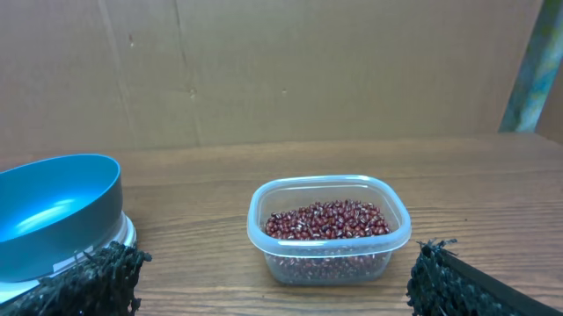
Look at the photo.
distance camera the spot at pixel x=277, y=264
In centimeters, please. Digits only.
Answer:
27.2
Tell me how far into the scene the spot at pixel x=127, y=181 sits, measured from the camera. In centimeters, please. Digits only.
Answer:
51.0
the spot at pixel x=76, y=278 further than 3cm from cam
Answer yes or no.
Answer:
yes
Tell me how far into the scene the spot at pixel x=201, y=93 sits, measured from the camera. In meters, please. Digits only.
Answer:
0.588
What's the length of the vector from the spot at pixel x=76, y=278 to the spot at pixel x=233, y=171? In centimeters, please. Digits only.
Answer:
45.7
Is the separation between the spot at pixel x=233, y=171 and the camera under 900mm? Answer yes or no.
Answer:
yes
